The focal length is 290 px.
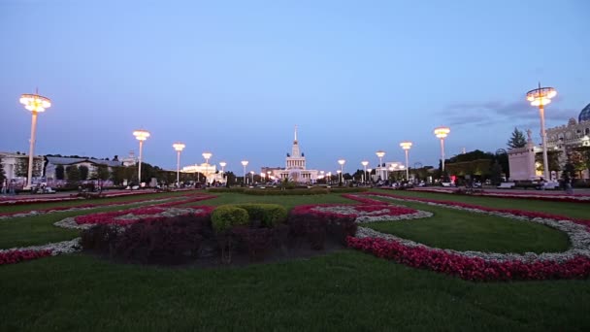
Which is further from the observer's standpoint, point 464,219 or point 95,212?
point 95,212

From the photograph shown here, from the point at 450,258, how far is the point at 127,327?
198 inches

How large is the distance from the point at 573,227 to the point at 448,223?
3.28 meters

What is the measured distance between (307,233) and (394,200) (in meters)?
14.5

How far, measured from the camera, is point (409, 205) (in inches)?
641

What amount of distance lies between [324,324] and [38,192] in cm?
3866

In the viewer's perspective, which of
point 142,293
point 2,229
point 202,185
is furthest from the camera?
point 202,185

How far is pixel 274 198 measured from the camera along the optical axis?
881 inches

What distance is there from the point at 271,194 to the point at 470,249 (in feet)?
66.5

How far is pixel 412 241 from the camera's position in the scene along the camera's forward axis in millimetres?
7398

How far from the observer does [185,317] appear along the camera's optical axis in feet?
11.1

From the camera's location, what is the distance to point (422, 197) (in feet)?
73.4

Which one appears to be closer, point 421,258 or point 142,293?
point 142,293

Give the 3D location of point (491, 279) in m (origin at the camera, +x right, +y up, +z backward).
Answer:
(3.19, -1.84, -4.68)

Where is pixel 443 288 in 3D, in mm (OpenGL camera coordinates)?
(2223, -1832, -4293)

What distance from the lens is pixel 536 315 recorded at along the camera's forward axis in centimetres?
341

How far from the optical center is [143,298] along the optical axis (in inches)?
157

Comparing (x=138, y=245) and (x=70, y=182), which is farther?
(x=70, y=182)

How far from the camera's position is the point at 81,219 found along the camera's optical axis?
1045cm

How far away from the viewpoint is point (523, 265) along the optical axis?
15.8 ft

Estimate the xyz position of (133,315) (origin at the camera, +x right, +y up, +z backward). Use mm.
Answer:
(-1957, -1804, -3484)

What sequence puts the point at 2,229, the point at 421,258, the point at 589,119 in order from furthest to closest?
the point at 589,119 > the point at 2,229 > the point at 421,258

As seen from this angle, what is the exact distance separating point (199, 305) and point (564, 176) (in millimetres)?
31603
